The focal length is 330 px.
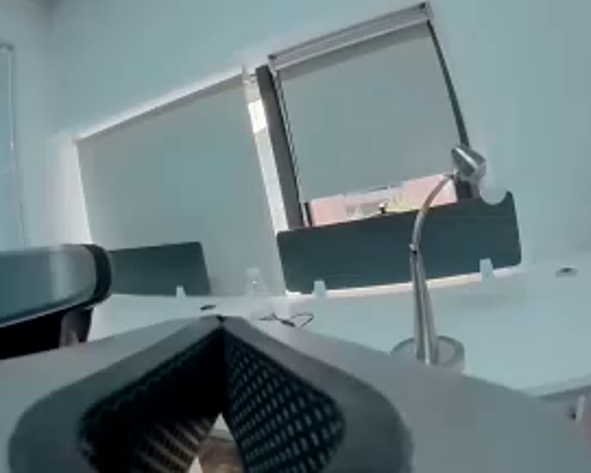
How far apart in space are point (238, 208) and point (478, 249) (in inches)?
38.83

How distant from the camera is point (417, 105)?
49.33 inches

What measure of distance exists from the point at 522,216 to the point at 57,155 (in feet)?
7.784

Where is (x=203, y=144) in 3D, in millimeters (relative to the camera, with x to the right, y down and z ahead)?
(-438, -437, 1501)

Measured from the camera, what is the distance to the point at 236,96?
1.410m

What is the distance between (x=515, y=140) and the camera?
1.015 m

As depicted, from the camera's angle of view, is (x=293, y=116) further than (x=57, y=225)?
No

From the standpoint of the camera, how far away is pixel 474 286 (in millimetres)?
1013

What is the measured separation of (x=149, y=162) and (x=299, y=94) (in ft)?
2.898

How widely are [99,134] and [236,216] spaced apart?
1061mm

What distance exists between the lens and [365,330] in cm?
90.8

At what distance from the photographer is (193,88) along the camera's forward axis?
1444 millimetres

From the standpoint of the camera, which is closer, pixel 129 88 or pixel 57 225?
pixel 129 88

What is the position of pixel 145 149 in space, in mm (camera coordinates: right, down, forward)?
(-810, -455, 1610)

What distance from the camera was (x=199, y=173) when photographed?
5.040ft

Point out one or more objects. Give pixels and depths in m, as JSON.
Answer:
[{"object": "lamp", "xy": [424, 317], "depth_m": 0.657}]

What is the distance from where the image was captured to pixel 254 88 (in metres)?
1.425

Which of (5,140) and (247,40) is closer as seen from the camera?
(247,40)
